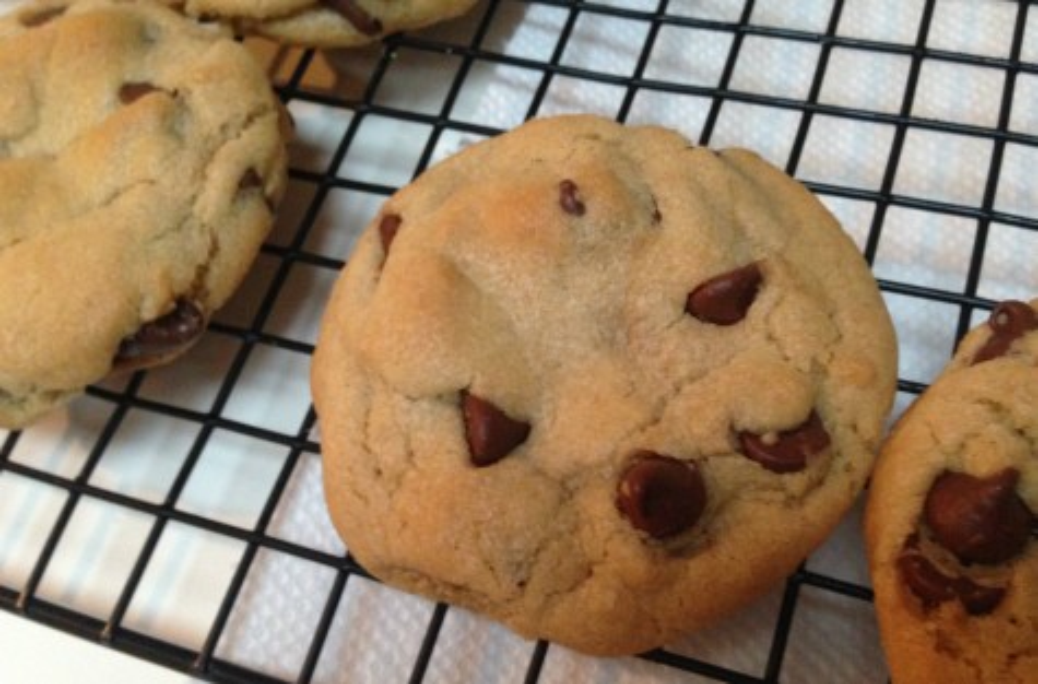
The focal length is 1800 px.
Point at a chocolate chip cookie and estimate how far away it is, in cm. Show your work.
Position in the image: (597, 383)
Edge pixels: (322, 427), (890, 335)
Span in the image = sqrt((890 - 322)^2 + (427 - 335)^2) = 575 px
Physical span: about 7.8 cm
Depth = focal length * physical span / span in the image = 1800 * 7.8 / 575 = 24.4 cm
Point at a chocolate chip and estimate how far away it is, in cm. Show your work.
Position in the image: (945, 584)
Edge pixels: (899, 567), (997, 604)
Span in the image = sqrt((997 - 899)^2 + (604 - 567)^2) = 105 px
Physical span: about 1.3 cm
Depth = focal length * physical span / span in the image = 1800 * 1.3 / 105 = 22.3 cm
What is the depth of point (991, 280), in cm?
27.8
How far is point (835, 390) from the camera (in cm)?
24.4
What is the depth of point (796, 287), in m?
0.249
